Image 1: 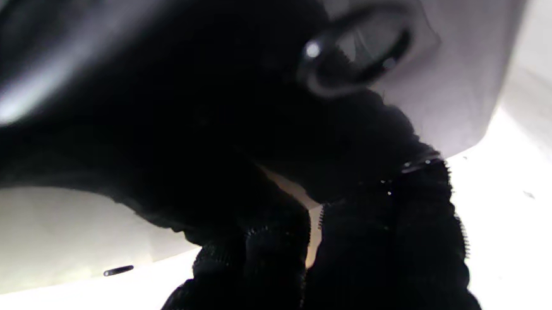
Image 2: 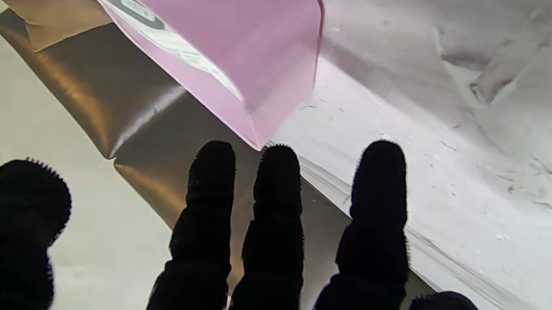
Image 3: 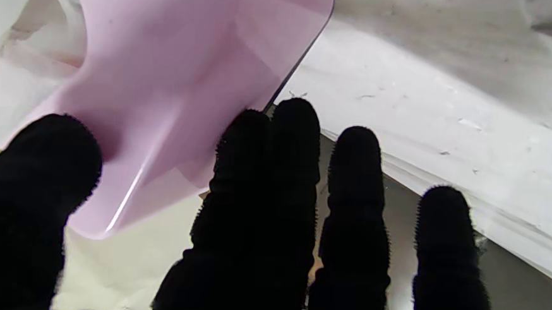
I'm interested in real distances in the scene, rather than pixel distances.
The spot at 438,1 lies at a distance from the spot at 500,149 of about eleven centimetres.
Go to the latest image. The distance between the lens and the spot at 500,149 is twenty centimetres.
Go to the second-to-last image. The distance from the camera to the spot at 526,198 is eighteen centimetres.
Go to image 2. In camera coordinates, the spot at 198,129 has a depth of fifty-three centimetres.
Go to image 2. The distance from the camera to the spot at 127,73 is fifty-seven centimetres.
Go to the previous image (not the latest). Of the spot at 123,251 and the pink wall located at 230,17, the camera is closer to the pink wall located at 230,17.
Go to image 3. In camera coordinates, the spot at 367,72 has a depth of twenty-two centimetres.
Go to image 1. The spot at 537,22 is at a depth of seventeen centimetres.
